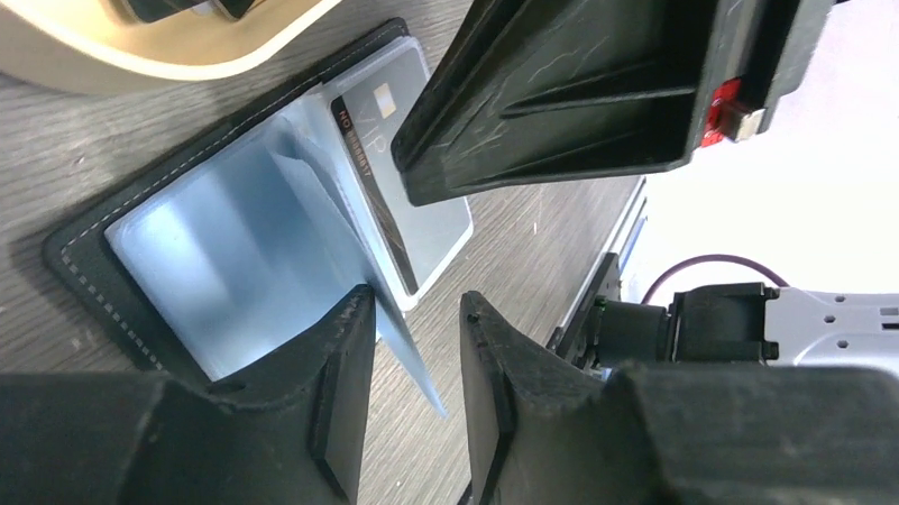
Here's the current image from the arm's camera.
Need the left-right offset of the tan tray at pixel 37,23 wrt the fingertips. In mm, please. 51 mm to the left
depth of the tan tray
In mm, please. approximately 67 mm
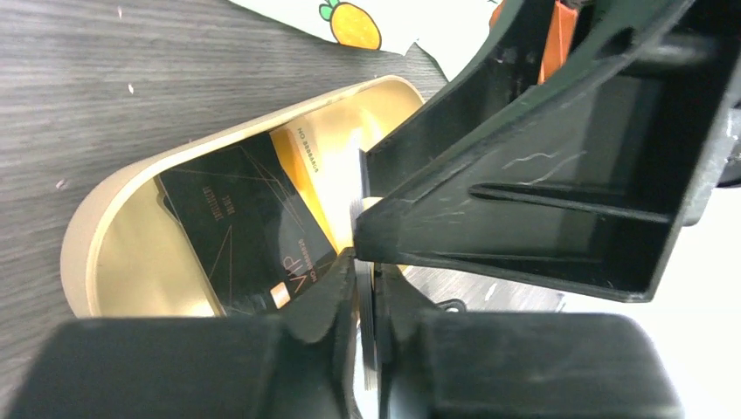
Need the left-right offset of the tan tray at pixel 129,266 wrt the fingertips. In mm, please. 86 mm to the left
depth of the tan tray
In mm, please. approximately 137 mm
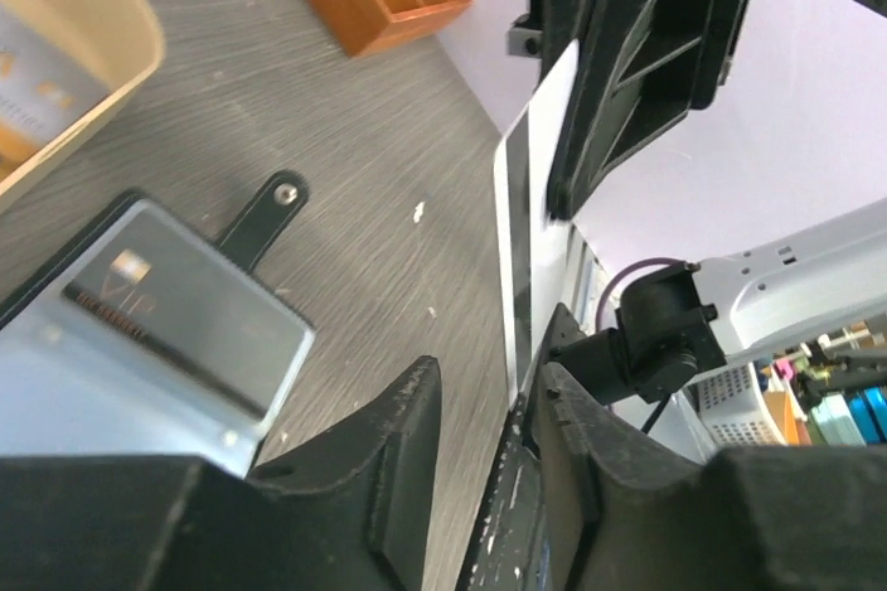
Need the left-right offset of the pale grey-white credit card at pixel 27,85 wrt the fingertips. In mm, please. 176 mm to the left
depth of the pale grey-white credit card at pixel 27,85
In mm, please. approximately 205 mm
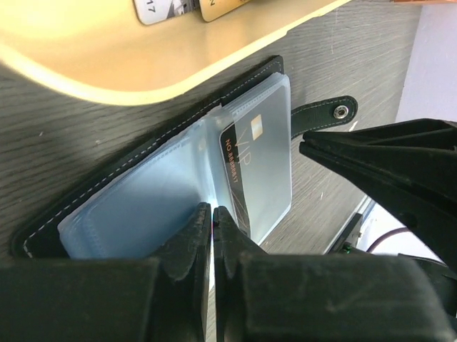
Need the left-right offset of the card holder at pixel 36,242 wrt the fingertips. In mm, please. 48 mm to the left
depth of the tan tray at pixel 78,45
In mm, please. approximately 80 mm
